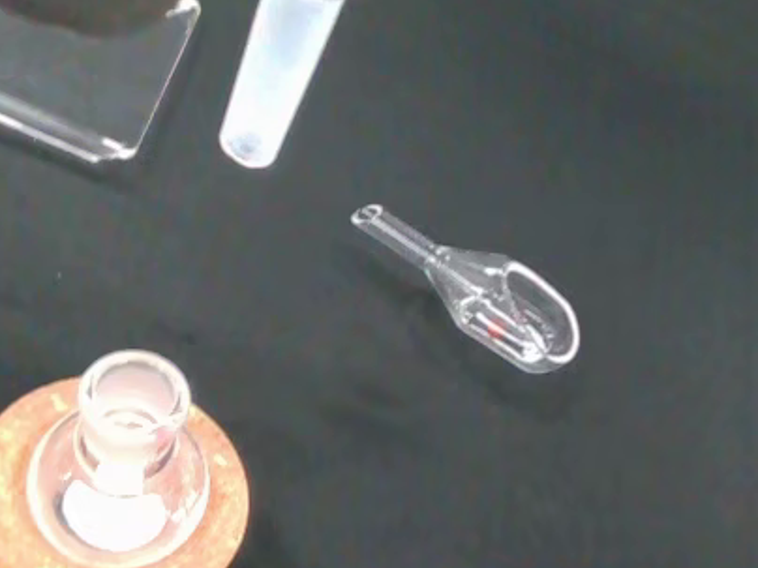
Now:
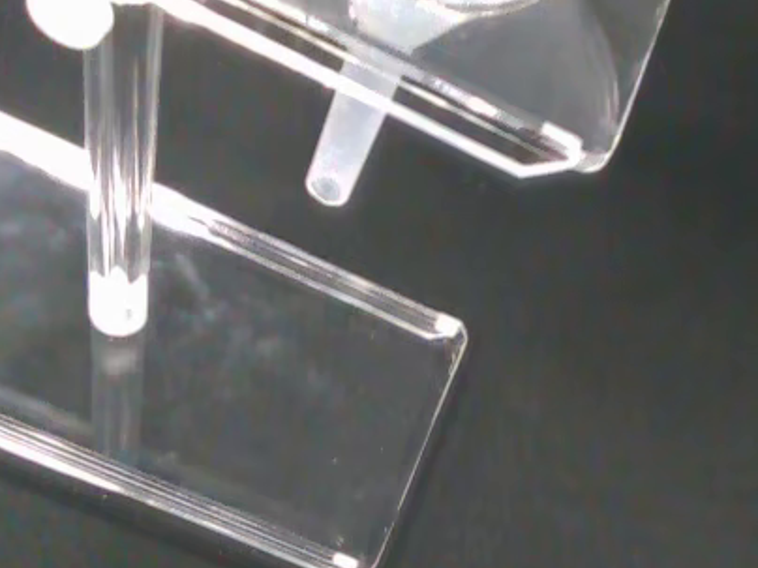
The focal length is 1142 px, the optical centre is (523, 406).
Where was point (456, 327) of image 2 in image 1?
[192, 3]
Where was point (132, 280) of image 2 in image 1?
out of view
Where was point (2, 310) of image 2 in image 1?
out of view
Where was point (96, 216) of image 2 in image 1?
out of view
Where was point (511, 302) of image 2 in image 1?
out of view
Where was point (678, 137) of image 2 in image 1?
out of view
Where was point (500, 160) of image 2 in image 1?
out of view
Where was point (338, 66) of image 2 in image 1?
out of view
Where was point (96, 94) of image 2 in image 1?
out of view
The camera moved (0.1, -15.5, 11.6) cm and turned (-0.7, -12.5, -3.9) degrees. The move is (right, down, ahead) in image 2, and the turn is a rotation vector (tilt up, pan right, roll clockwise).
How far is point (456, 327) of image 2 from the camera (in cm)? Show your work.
In image 1: (192, 3)
Lens distortion: small
With the camera's turn undone = (192, 3) rotated by (0.7, 12.5, 3.9) degrees = (476, -11)
Shift in y = -11 - 327 = -338 px
Pixels from centre = -11 - 406 = -417 px
Depth = (focal length · move down - pixels from centre · move ahead) / shift = (1142 · (-15.5) - (-417) · 11.6) / (-338) = (-17701 - (-4837.2)) / (-338) = -12863.8 / (-338) = 38.1 cm
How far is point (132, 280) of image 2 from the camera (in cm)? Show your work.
In image 1: out of view, so can't triangulate
Depth by eye ≈ 33.3 cm
